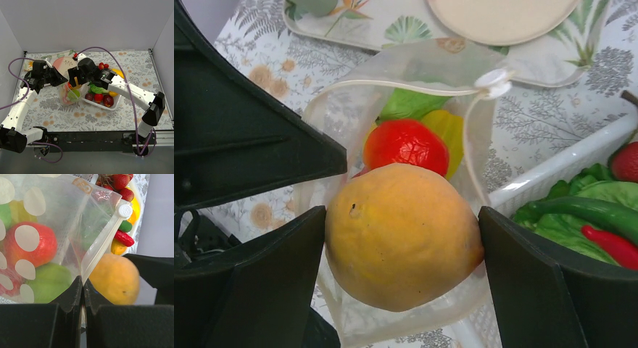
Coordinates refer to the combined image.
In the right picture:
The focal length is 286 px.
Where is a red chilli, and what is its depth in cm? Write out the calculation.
Pixel: (609, 246)
Opposite edges: (606, 252), (619, 236)
Span in the image = sqrt((619 - 606)^2 + (252 - 236)^2) = 21 px
Real span ≈ 1.7 cm
Depth = focal length * real span / span in the image = 286 * 1.7 / 21 = 23.2 cm
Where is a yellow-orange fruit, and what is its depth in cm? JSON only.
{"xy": [400, 233], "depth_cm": 11.2}
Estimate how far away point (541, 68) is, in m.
0.363
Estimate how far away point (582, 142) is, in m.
0.257
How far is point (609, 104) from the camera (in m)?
0.348
